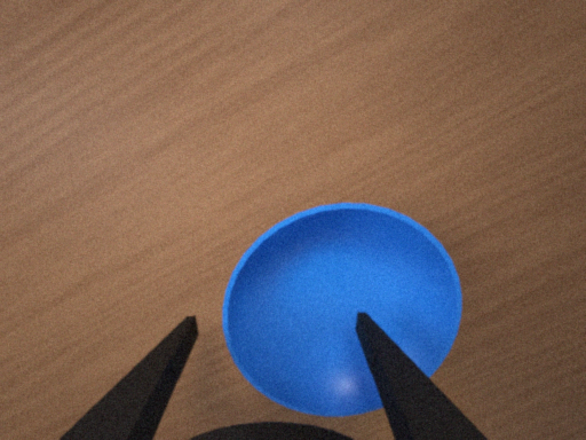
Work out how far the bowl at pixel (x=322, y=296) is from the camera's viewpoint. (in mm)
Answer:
Approx. 160 mm.
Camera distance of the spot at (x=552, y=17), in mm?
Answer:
Approx. 130 mm.
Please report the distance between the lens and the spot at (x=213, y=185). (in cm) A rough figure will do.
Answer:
Approx. 15 cm.
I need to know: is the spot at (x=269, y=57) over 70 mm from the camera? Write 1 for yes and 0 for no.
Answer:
1
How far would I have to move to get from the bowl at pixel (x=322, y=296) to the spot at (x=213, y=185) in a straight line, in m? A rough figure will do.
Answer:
Approx. 0.11 m.
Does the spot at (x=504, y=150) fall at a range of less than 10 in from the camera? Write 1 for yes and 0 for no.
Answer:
1
